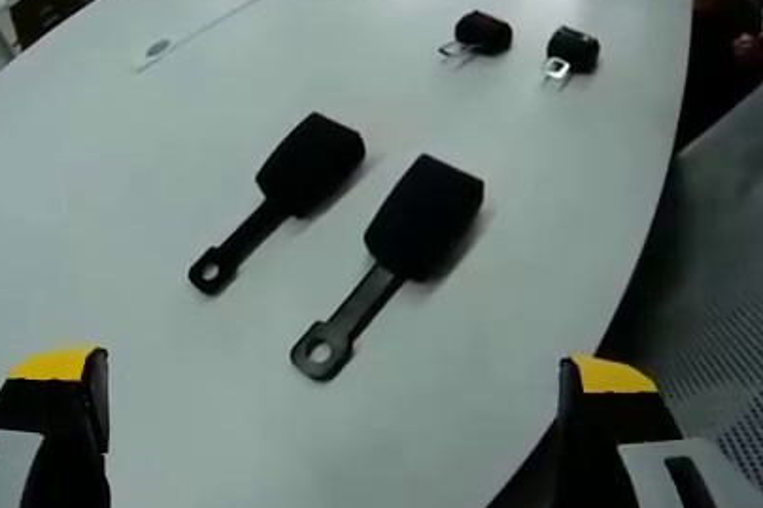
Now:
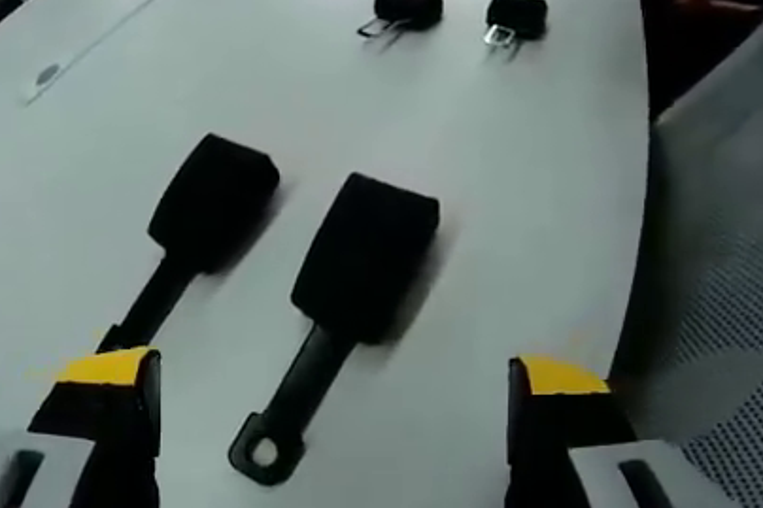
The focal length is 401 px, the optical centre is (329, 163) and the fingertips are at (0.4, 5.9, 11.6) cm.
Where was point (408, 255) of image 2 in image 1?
[457, 219]
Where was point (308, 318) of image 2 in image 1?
[373, 256]
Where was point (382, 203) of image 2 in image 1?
[441, 178]
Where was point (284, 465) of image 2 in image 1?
[334, 365]
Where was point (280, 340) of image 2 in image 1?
[347, 272]
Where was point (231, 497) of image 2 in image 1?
[286, 386]
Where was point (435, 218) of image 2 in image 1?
[480, 194]
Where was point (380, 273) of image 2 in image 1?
[432, 226]
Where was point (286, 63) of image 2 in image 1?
[377, 67]
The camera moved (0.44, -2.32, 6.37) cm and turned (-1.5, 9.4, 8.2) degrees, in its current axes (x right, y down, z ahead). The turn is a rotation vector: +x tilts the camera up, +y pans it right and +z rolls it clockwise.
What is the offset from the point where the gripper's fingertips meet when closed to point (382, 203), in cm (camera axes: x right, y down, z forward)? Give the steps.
In image 1: (441, 178)
Lens distortion: small
Corrected for the turn = (441, 178) rotated by (1.5, -9.4, -8.2) degrees = (373, 156)
Disparity in y = 156 − 203 = -47 px
Pixels from centre = 156 − 163 = -7 px
Depth = (focal length × move down − pixels from centre × move ahead) ÷ disparity = (401 × (-2.32) − (-7) × 6.37) ÷ (-47) = (-930.32 − (-44.59)) ÷ (-47) = -885.73 ÷ (-47) = 18.8 cm
Right of the camera = (x − centre x) × depth ÷ focal length = (382 − 329) × 18.8 ÷ 401 = 2.5 cm
Down from the camera = (y − centre y) × depth ÷ focal length = (203 − 163) × 18.8 ÷ 401 = 1.9 cm
Offset = (right, down, depth) − fingertips = (2.5, 1.9, 18.8) − (0.4, 5.9, 11.6) = (2.1, -4.0, 7.2) cm
Would the fingertips close on that exact spot? no
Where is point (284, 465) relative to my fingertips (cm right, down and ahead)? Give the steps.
In image 1: (334, 365)
Lens distortion: too large to triangulate
Estimated depth ≈ 13.8 cm
Right of the camera ≈ -2.0 cm
Down from the camera ≈ 13.2 cm
Offset = (right, down, depth) − fingertips = (-2.0, 13.2, 13.8) − (0.4, 5.9, 11.6) = (-2.4, 7.3, 2.2) cm
Would the fingertips close on that exact spot? no
